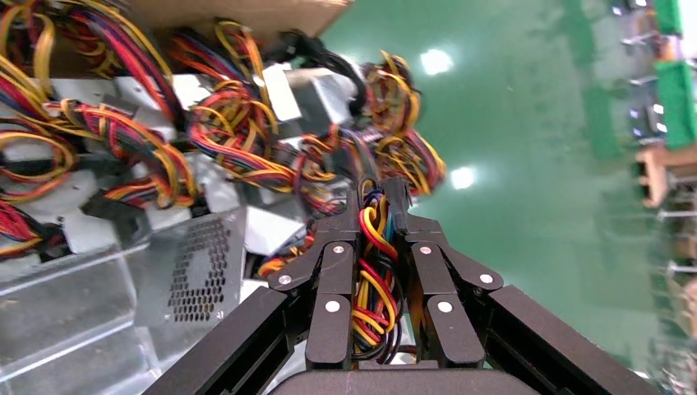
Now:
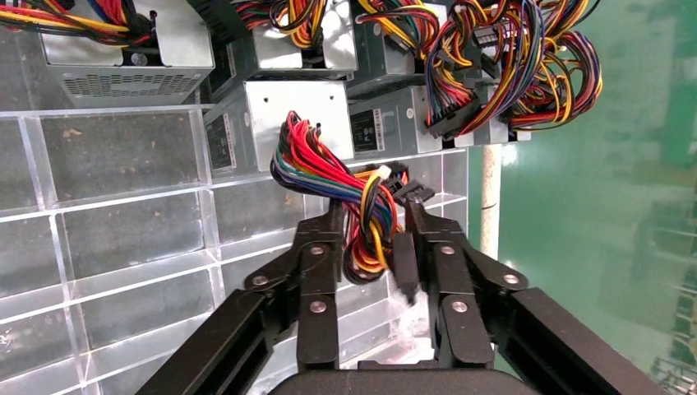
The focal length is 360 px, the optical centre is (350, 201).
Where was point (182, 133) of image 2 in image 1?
[112, 274]
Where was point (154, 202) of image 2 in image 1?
[96, 342]
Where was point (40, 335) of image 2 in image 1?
out of view
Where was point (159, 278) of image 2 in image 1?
out of view
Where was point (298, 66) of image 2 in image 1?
[188, 218]
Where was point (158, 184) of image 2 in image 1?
[95, 325]
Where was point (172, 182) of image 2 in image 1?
[109, 318]
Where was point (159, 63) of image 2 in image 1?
[70, 252]
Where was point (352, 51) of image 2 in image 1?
[233, 193]
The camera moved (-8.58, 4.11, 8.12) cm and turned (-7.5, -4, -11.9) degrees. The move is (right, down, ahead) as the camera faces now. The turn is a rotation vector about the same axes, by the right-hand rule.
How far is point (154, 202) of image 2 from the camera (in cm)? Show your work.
In image 1: (96, 342)
Lens distortion: small
Corrected for the turn = (96, 342) rotated by (7.5, 4, 11.9) degrees = (122, 237)
Parallax in y = 237 − 202 = 35 px
Pixels from centre = 237 − 201 = 36 px
Depth = (focal length × move down − pixels from centre × move ahead) ÷ parallax = (360 × 4.11 − 36 × 8.12) ÷ 35 = (1479.6 − 292.32) ÷ 35 = 1187.28 ÷ 35 = 33.9 cm
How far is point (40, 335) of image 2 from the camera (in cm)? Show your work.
In image 1: out of view, so can't triangulate
Estimated depth ≈ 30.0 cm
